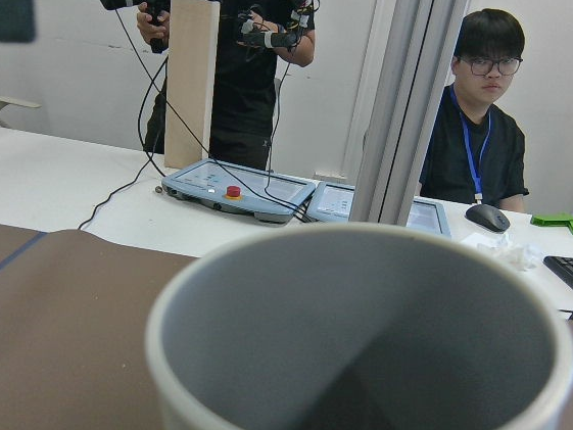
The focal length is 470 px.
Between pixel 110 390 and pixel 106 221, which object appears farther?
pixel 106 221

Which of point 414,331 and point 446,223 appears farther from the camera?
point 446,223

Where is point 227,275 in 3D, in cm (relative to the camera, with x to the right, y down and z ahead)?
(-1.6, 1.6, 12.4)

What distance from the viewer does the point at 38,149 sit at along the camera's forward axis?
3.847 ft

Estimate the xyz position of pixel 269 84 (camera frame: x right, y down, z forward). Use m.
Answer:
(-0.056, -0.424, 1.535)

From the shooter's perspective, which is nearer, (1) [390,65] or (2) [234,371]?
(2) [234,371]

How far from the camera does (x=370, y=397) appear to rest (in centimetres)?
14.9

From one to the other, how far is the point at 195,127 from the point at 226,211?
28.2 centimetres

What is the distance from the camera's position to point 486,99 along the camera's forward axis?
133.3 centimetres

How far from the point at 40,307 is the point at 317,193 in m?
0.691

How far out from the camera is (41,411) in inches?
13.87

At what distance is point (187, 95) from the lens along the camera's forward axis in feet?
3.659

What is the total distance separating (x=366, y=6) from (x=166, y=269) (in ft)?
6.457

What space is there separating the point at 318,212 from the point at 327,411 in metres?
0.824

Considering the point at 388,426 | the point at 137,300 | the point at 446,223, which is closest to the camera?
the point at 388,426

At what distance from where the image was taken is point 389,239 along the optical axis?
13.3cm

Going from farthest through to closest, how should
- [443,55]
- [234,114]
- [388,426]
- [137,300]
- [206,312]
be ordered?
[234,114] > [137,300] > [443,55] > [388,426] > [206,312]

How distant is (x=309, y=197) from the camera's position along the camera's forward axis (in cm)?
106.4

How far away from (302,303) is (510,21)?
4.445 ft

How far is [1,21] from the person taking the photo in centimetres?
24.4

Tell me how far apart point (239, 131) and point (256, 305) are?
4.539ft

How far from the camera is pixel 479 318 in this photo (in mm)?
122

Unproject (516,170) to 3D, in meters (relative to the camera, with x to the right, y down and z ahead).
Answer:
(0.716, -0.140, 1.469)
